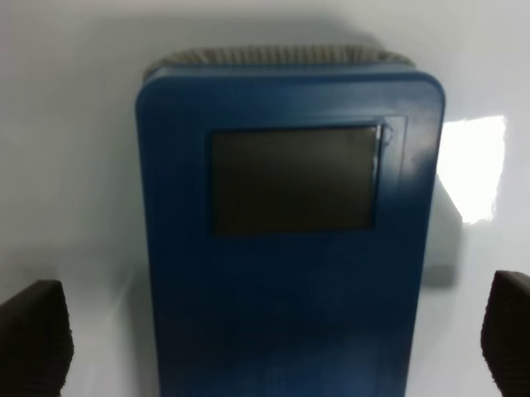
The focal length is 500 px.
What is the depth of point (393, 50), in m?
0.101
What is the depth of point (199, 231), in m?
0.095
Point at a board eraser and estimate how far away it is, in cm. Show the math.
Location: (290, 240)
Edge pixels: (146, 220), (428, 220)
Size in pixels = 428 − 146 = 282 px
Physical size ≈ 5.4 cm
Depth = focal length × physical size / size in pixels = 500 × 5.4 / 282 = 9.6 cm
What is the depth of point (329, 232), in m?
0.097
